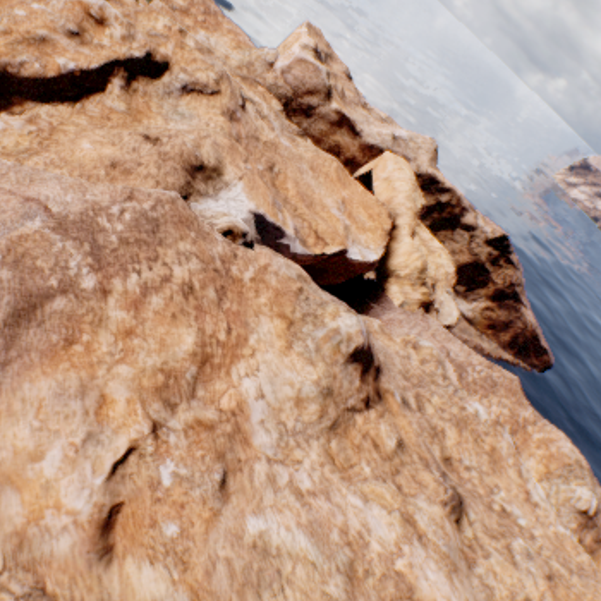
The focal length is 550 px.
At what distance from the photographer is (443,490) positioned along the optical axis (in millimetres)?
28484

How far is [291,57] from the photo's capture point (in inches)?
2277

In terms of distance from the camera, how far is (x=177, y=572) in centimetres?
1681

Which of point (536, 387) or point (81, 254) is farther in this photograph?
point (536, 387)

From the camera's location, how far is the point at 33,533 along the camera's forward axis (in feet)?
47.2

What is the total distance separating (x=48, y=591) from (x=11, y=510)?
7.28ft

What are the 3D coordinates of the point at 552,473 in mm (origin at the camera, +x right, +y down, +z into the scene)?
(18212, 12509, 45829)

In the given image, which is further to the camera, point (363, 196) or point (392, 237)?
point (392, 237)

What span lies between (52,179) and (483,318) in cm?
6130

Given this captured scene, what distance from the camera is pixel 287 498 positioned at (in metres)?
21.7

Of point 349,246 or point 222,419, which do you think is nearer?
point 222,419

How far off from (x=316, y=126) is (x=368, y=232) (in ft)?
62.1

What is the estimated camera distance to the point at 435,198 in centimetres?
6619

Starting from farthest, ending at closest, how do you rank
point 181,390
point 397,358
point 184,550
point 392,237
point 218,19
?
point 218,19, point 392,237, point 397,358, point 181,390, point 184,550

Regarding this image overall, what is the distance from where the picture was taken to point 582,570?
31.1 m

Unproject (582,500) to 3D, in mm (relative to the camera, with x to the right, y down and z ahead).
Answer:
(19441, 13800, 44051)

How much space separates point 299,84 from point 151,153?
3487 centimetres

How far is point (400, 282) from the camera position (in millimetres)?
50942

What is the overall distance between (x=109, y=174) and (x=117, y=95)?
8871 millimetres

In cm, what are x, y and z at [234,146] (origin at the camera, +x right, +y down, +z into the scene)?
(-409, -948, 3271)

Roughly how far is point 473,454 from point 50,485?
2550cm

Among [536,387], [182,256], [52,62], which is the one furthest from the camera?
[536,387]

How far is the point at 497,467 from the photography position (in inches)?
1376
